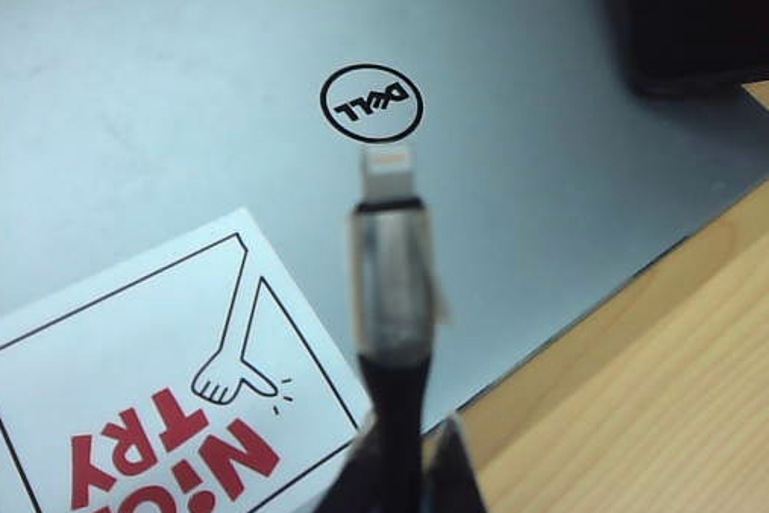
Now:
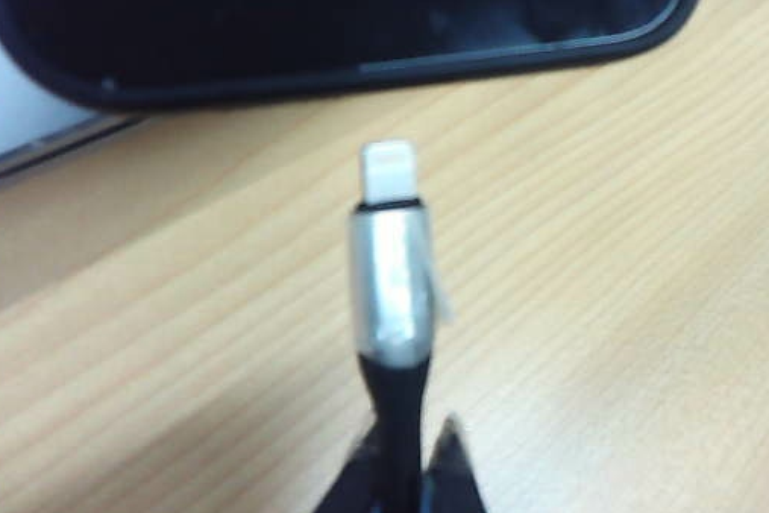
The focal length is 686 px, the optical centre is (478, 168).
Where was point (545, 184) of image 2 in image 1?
[739, 393]
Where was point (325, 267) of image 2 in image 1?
[601, 469]
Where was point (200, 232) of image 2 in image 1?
[526, 450]
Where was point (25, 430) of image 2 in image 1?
out of view
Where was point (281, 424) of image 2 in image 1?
out of view
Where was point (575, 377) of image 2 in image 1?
out of view
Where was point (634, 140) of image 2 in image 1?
out of view
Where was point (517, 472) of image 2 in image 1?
out of view
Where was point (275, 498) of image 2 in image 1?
out of view
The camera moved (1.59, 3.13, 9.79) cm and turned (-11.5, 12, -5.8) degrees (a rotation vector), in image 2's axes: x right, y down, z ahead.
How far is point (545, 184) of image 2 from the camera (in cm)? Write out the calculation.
Same point in image 1: (739, 393)
Lens distortion: small
Corrected for the turn = (739, 393) rotated by (11.5, -12, 5.8) degrees = (562, 256)
Disparity in y = 256 - 184 = 72 px
Pixels from centre = 256 - 168 = 88 px
Depth = (focal length × move down - pixels from centre × move ahead) / disparity = (686 × 3.13 - 88 × 9.79) / 72 = (2147.18 - 861.52) / 72 = 1285.66 / 72 = 17.9 cm
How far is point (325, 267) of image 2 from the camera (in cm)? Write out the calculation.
Same point in image 1: (601, 469)
Lens distortion: small
Corrected for the turn = (601, 469) rotated by (11.5, -12, 5.8) degrees = (431, 317)
Disparity in x = 431 - 325 = 106 px
Pixels from centre = 431 - 478 = -47 px
Depth = (focal length × move right - pixels from centre × move ahead) / disparity = (686 × 1.59 - (-47) × 9.79) / 106 = (1090.74 - (-460.13)) / 106 = 1550.87 / 106 = 14.6 cm
